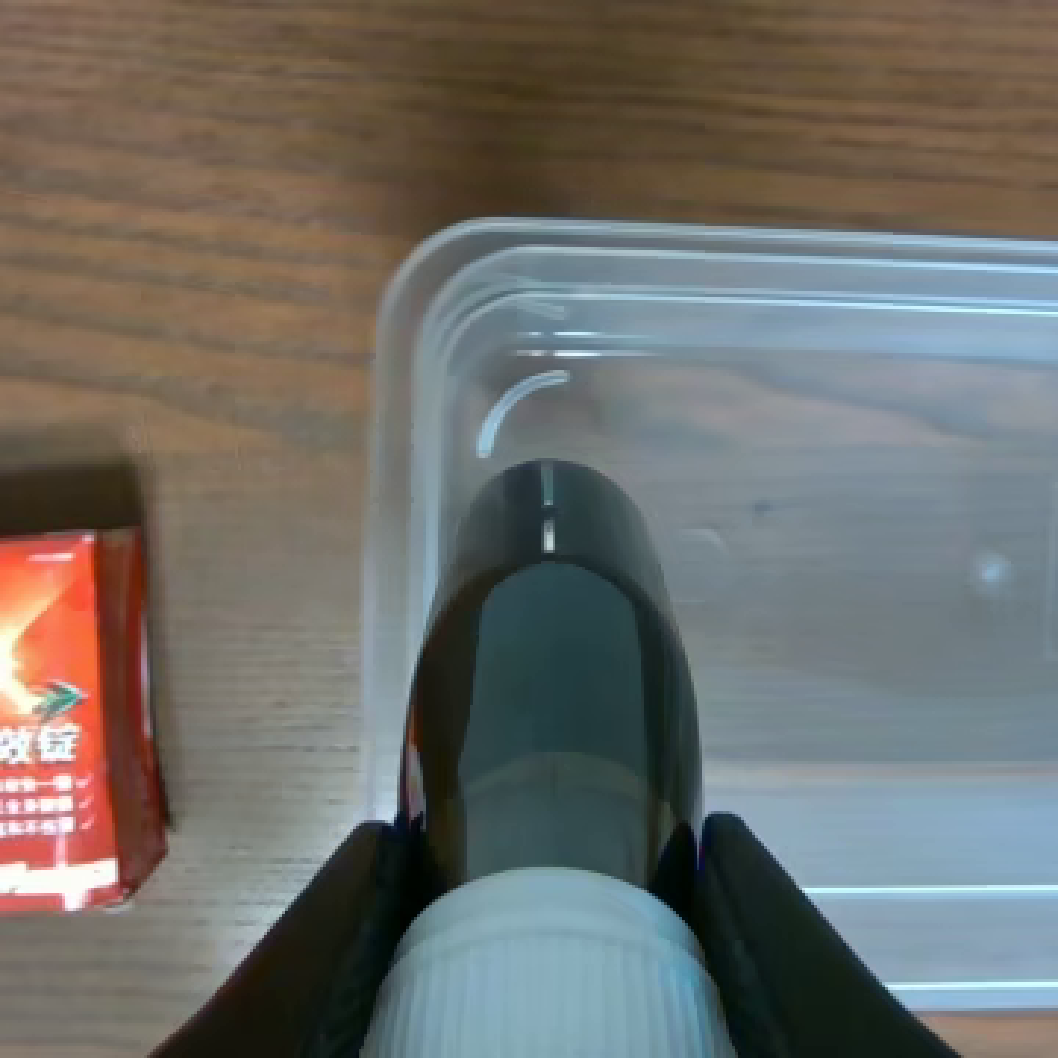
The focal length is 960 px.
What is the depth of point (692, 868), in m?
0.08
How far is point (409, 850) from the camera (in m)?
0.09
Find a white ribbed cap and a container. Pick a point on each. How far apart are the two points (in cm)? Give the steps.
White ribbed cap: pixel (548, 965), depth ~ 6.6 cm
Container: pixel (1035, 480), depth ~ 26.3 cm
Offset across the image ~ 14.7 cm
Depth offset = 26.3 - 6.6 = 19.7 cm
Distance = sqrt(offset across the image**2 + depth offset**2) = sqrt(14.7**2 + 19.7**2) = 24.6 cm
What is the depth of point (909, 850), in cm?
26.7
